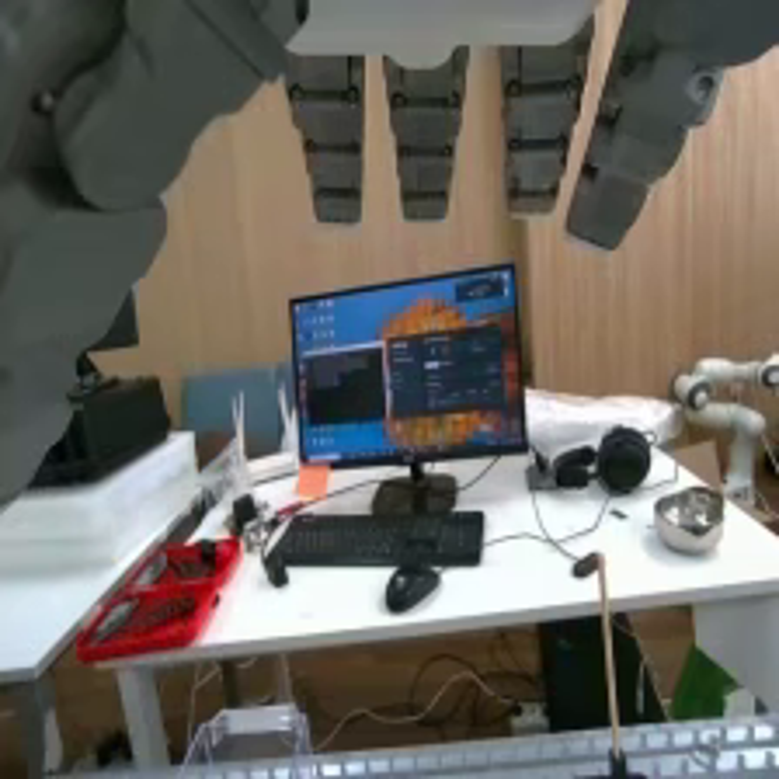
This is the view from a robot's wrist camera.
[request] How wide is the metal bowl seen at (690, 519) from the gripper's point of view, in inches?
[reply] Approximately 4.3 in
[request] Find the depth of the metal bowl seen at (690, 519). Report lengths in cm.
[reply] Approximately 83.2 cm
